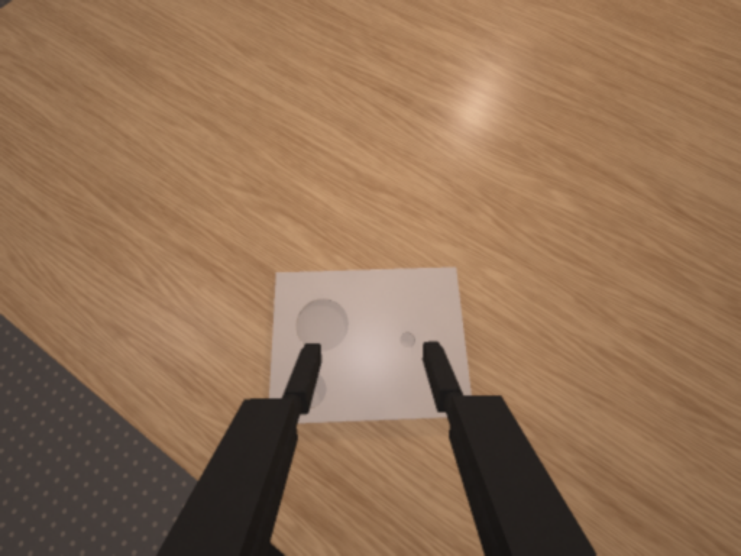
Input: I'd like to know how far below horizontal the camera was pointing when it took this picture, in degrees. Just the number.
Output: 74
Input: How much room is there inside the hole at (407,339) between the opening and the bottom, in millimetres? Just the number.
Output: 5
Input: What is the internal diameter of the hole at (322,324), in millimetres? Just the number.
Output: 46
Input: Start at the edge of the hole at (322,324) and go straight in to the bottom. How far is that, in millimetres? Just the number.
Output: 4
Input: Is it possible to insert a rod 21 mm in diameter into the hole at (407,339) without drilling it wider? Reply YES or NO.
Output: NO
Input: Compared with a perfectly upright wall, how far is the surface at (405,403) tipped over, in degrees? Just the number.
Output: 90
